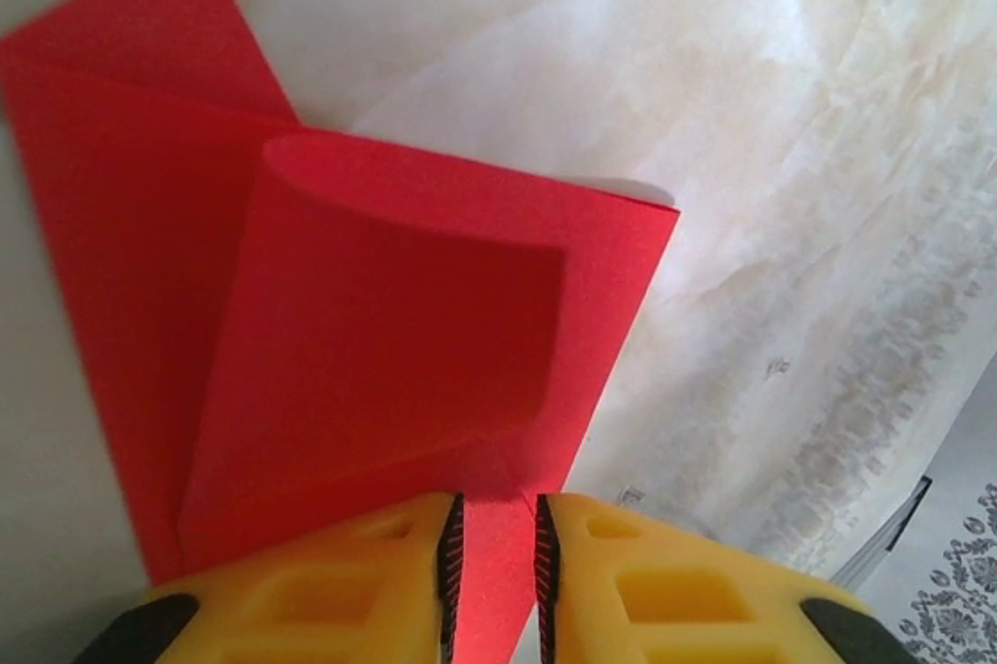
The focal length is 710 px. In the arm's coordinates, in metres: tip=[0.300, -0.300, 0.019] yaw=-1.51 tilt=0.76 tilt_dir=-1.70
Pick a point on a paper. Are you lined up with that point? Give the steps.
Paper: pixel (380, 297)
Going straight down, the gripper lands at: (479, 508)
Offset right in the image ≈ -0.012 m
Offset up in the image ≈ 0.042 m
Image right, in the arm's axes = (cos(yaw), sin(yaw)) = (cos(-1.51), sin(-1.51)) = (0.061, -0.998)
Image up, in the arm's axes = (-sin(yaw), cos(yaw)) = (0.998, 0.061)
Move = offset right × image right + offset up × image up = -0.012 × (0.061, -0.998) + 0.042 × (0.998, 0.061) = (0.041, 0.015) m
Target = tip + move = (0.300, -0.300) + (0.041, 0.015) = (0.341, -0.285) m
Length of the move = √(0.041² + 0.015²) = 0.044 m
Lined up (within 0.02 m)? 0.044 ≥ 0.02, so no
